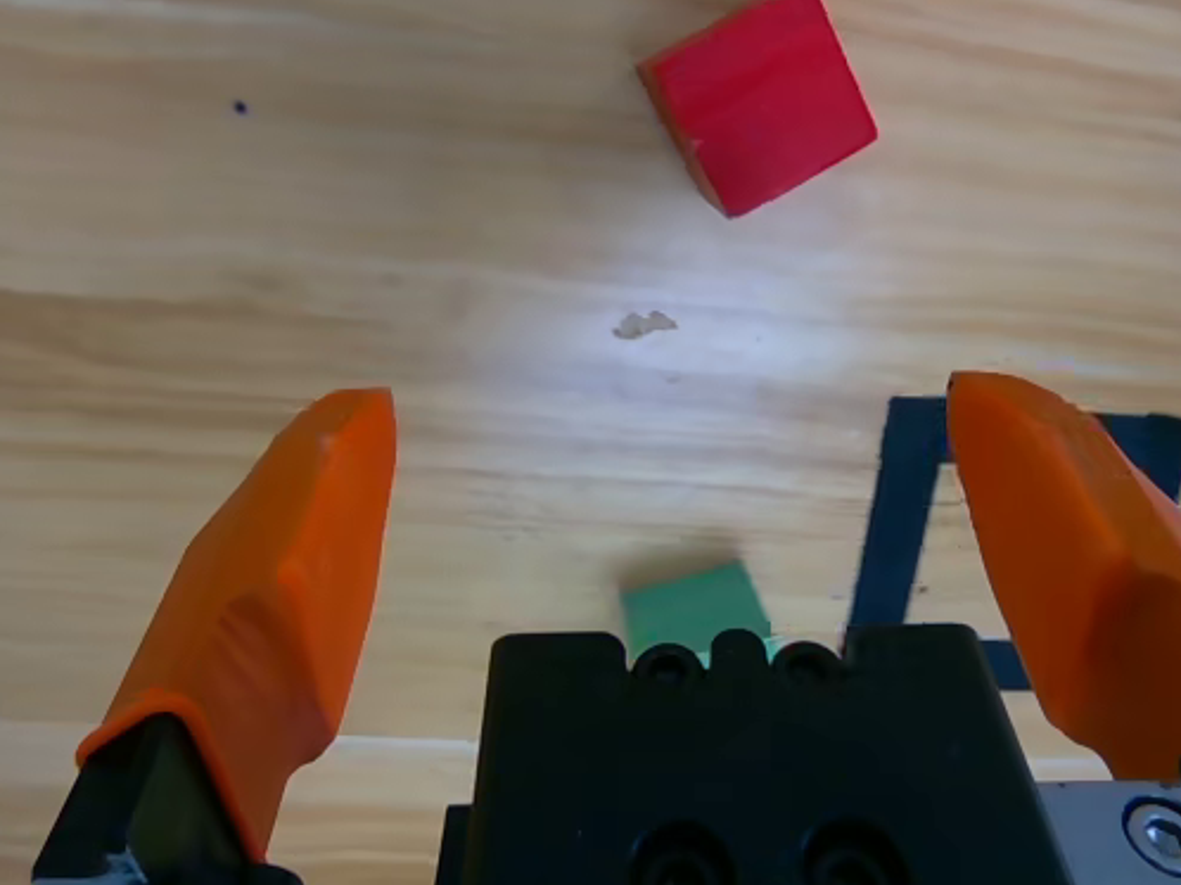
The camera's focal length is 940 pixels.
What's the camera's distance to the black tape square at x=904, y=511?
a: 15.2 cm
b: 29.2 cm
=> b
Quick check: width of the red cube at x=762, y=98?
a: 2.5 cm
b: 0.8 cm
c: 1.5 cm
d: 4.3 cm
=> d
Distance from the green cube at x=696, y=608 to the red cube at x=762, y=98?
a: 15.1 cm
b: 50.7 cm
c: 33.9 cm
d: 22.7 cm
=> a
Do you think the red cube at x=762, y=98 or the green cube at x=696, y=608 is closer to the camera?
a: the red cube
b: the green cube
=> a
